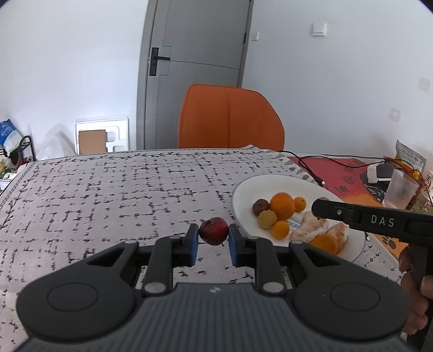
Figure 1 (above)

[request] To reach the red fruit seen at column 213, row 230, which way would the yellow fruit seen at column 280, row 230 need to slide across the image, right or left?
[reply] left
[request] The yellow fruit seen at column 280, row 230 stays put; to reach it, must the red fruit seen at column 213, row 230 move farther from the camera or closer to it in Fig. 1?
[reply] farther
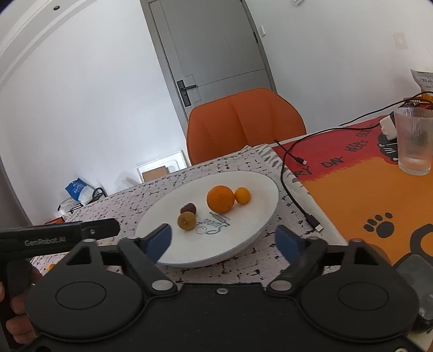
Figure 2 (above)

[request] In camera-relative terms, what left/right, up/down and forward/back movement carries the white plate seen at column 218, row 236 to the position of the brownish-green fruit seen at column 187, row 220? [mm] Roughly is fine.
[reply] left by 45 mm / up by 16 mm / forward by 22 mm
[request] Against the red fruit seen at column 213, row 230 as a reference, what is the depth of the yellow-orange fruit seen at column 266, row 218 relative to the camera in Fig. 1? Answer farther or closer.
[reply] farther
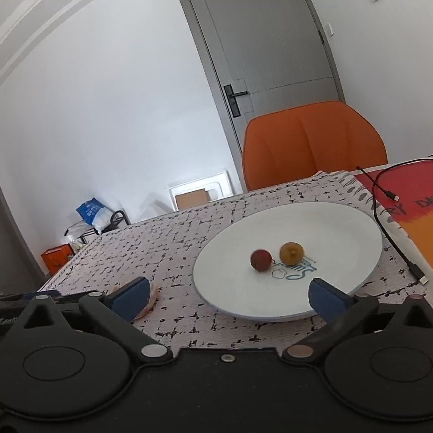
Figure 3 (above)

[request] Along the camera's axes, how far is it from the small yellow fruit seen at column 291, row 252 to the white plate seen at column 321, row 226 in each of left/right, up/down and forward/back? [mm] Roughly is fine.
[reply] right by 47 mm / up by 27 mm / forward by 32 mm
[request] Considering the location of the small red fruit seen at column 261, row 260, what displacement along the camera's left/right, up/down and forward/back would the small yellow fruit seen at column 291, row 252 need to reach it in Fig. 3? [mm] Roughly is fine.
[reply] left by 34 mm / down by 8 mm / forward by 3 mm
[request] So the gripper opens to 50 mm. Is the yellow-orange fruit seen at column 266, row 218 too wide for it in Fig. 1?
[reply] nope
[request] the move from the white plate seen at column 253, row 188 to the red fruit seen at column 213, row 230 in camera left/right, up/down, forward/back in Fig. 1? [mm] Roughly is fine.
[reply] left by 60 mm / down by 22 mm / back by 173 mm
